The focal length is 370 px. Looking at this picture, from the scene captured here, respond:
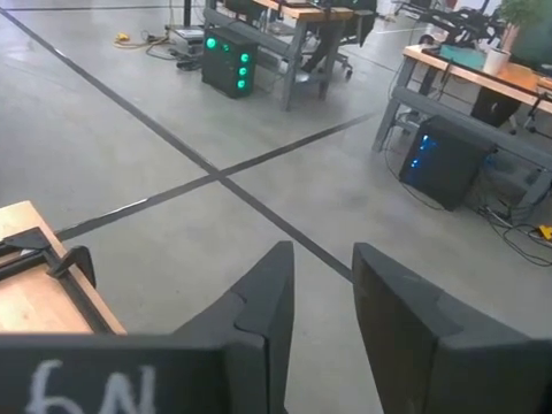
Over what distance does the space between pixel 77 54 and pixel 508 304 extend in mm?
4285

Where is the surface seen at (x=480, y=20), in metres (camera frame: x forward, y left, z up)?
(2.697, -1.504, 1.376)

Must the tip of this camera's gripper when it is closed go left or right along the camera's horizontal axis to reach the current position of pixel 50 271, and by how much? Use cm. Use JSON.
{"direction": "left", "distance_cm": 41.6}

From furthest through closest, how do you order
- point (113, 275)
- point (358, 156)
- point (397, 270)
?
point (358, 156) → point (113, 275) → point (397, 270)

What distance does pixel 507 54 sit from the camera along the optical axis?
246.7 centimetres

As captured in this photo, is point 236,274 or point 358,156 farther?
point 358,156

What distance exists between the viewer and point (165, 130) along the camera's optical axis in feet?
9.58

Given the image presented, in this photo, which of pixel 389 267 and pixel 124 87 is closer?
pixel 389 267

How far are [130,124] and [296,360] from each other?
7.233 ft

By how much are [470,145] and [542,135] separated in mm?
542

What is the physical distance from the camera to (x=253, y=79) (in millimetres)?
3644

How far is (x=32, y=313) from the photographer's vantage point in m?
0.62

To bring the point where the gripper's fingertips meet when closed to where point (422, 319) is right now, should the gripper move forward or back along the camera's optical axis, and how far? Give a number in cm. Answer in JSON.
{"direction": "back", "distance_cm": 4.5}

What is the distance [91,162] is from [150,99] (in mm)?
1085

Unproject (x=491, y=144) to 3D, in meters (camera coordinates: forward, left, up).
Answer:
(2.509, -1.471, 0.427)

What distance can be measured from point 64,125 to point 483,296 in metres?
3.00

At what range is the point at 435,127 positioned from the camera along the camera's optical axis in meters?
2.63

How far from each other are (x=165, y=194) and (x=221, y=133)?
923 millimetres

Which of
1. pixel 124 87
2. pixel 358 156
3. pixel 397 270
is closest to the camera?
pixel 397 270

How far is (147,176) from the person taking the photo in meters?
2.44

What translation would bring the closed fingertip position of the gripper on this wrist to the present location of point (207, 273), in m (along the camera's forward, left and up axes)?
(1.786, 0.357, -0.316)

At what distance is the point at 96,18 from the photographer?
4.78 metres

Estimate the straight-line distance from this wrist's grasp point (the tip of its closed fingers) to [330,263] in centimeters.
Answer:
203.1

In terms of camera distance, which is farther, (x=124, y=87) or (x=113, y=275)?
(x=124, y=87)

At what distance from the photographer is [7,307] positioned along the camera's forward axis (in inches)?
24.40

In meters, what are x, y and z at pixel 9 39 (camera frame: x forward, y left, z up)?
(3.784, 2.699, 1.696)

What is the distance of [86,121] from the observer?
2819 millimetres
